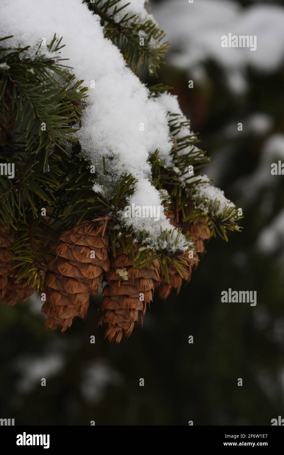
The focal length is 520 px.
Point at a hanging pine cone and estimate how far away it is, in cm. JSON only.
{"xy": [74, 273], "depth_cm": 31.6}
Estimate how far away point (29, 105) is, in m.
0.311
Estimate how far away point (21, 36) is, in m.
0.311
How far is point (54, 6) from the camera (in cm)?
33.7
